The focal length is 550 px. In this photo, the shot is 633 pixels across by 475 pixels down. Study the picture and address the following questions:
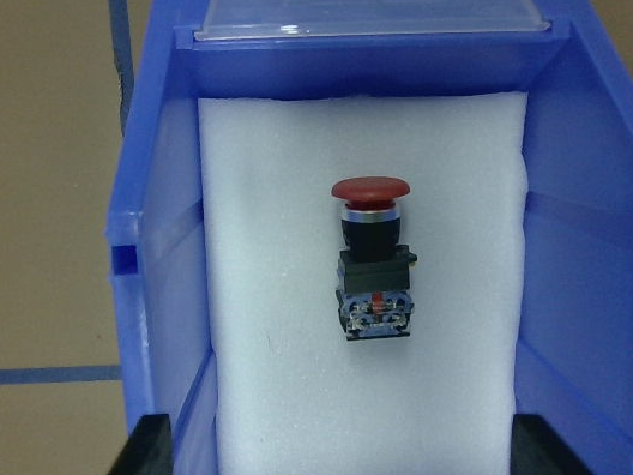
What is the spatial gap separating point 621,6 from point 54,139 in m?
0.309

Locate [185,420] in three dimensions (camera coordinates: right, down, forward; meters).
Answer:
(-0.058, 0.081, 0.247)

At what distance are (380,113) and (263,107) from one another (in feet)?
0.194

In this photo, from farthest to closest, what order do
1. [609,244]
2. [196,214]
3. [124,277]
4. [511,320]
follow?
[511,320] > [196,214] > [609,244] > [124,277]

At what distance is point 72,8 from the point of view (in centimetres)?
28.2

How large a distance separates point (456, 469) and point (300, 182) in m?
0.185

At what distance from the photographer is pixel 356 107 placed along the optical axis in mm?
278

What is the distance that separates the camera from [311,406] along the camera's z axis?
1.004ft

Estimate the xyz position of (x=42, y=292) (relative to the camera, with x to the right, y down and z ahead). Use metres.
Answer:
(-0.156, 0.031, 0.314)

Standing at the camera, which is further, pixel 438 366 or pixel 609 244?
pixel 438 366

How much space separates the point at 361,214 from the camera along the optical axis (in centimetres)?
27.0

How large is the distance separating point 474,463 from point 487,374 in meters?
0.054

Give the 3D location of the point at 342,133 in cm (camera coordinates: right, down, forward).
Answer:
(1.3, -5.3, 27.9)

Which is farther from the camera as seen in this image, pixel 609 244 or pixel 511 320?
pixel 511 320

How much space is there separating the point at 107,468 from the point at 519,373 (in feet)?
0.817

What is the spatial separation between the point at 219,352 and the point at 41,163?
0.142 metres

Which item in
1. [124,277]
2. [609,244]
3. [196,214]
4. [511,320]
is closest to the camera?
[124,277]

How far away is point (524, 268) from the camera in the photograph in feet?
0.973

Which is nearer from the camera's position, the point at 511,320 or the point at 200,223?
the point at 200,223

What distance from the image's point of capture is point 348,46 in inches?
9.37

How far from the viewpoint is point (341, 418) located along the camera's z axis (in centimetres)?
30.8

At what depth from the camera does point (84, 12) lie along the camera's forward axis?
28.3cm

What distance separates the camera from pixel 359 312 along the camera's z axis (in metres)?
0.279
